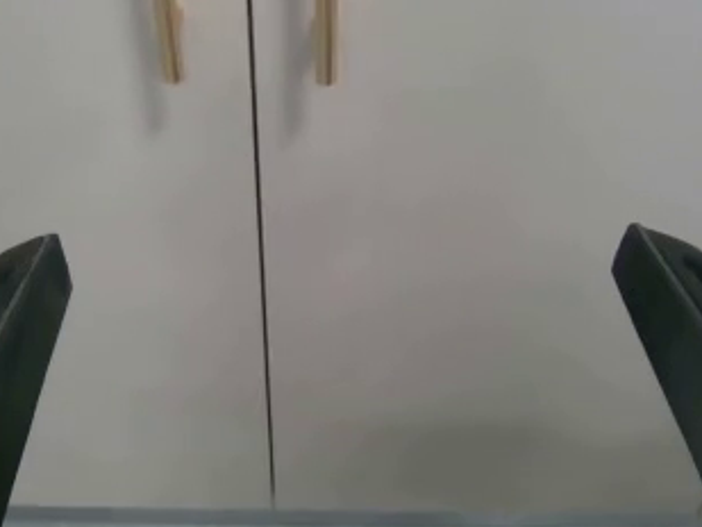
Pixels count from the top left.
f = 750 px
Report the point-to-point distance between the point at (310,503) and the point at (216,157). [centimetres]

38.4 cm

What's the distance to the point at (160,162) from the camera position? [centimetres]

42.9 cm

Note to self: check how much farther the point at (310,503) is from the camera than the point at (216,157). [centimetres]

25.3 cm

